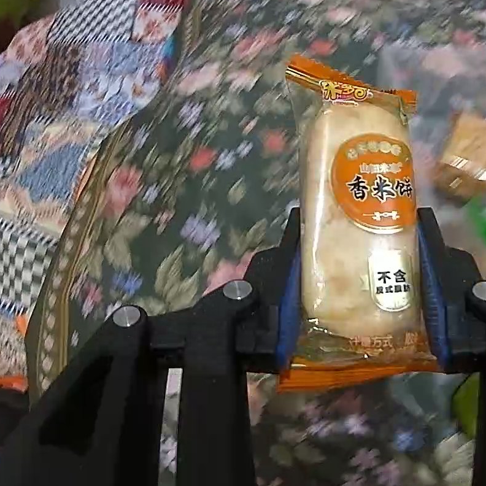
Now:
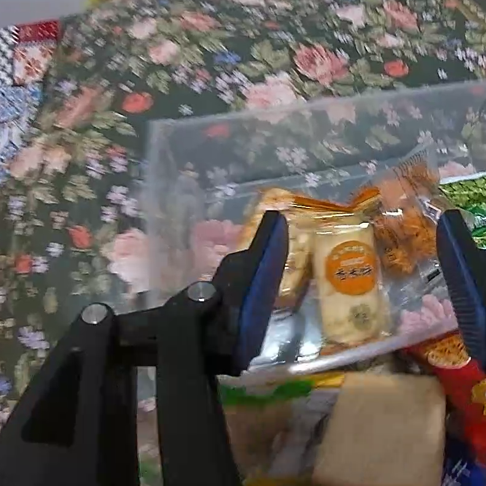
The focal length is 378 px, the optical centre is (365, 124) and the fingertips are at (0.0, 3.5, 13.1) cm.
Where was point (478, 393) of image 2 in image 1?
out of view
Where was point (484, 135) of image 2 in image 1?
out of view
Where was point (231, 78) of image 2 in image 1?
[406, 42]
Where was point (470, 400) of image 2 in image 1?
out of view
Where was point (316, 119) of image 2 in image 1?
[479, 80]
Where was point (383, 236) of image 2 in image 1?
out of view
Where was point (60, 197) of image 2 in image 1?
[248, 109]
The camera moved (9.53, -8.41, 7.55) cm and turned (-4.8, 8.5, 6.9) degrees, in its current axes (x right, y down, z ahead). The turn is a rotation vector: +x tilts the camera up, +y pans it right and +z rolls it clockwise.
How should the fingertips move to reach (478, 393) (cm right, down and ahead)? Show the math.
Same point in image 1: out of view, so can't triangulate
Depth ≈ 14.6 cm
Right of the camera ≈ 5.6 cm
Down from the camera ≈ 13.4 cm
Offset = (right, down, depth) − fingertips = (5.6, 13.4, 14.6) − (0.0, 3.5, 13.1) = (5.6, 9.9, 1.5) cm
Would closing now pinch that exact spot? no
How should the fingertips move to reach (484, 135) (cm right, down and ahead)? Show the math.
Same point in image 1: out of view, so can't triangulate
Depth ≈ 29.9 cm
Right of the camera ≈ 9.8 cm
Down from the camera ≈ 1.0 cm
Offset = (right, down, depth) − fingertips = (9.8, 1.0, 29.9) − (0.0, 3.5, 13.1) = (9.8, -2.5, 16.8) cm
Would closing now pinch that exact spot? no
